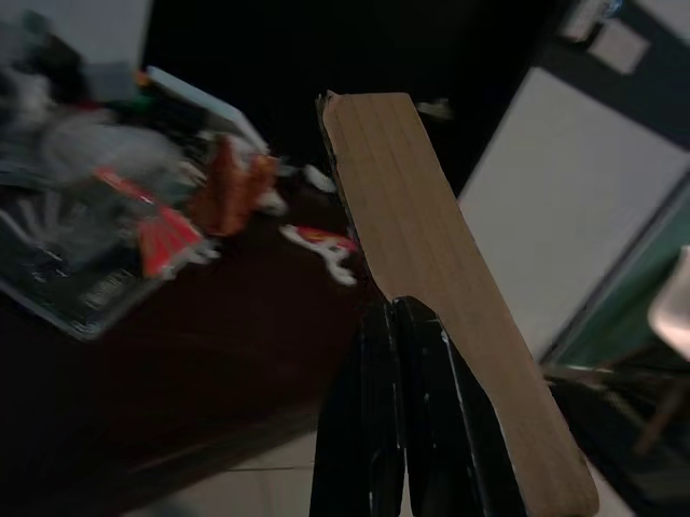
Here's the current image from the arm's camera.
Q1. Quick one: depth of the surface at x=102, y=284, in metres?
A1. Around 0.322 m

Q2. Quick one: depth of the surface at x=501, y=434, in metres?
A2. Around 0.069 m

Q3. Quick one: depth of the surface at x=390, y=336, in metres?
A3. Around 0.089 m

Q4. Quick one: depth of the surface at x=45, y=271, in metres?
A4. Around 0.302 m

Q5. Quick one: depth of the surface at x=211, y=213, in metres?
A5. Around 0.429 m

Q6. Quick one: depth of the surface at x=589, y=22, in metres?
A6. Around 1.131 m

